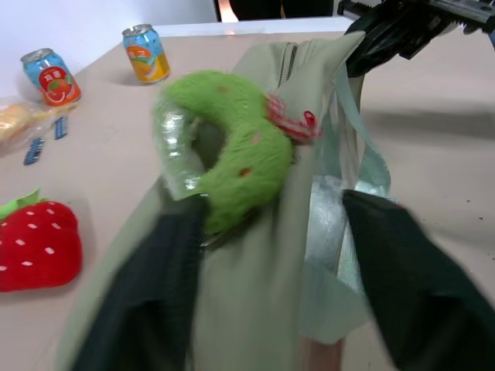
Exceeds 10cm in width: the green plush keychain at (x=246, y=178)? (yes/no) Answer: No
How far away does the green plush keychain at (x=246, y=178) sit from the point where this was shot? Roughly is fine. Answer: 11cm
